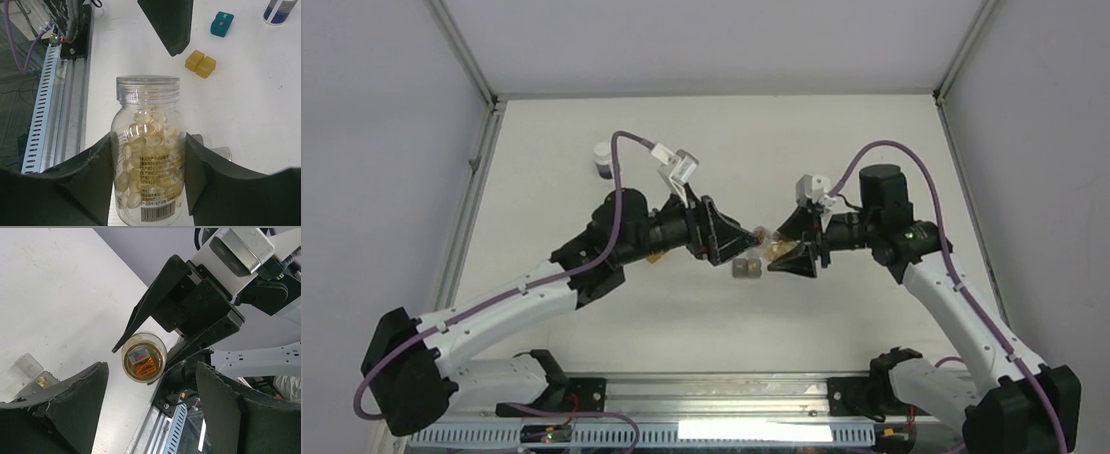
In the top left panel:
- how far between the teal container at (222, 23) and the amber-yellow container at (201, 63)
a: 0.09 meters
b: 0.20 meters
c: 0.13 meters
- c
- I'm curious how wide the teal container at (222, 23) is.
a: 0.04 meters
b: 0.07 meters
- a
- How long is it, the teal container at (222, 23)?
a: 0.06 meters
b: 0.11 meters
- a
